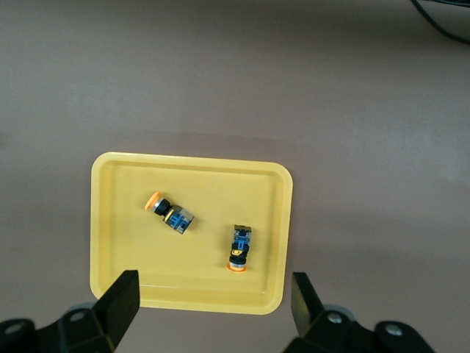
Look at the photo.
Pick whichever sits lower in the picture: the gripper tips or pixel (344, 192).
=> the gripper tips
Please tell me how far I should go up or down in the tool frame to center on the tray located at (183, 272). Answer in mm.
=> 150 millimeters down
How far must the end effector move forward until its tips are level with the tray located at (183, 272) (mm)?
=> 331 millimeters
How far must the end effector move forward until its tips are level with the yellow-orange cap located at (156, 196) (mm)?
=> 324 millimeters
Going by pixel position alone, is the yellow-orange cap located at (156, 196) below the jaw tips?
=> no
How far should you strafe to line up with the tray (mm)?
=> 81 millimeters to the left
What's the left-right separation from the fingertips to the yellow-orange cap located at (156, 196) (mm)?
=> 124 millimeters to the left
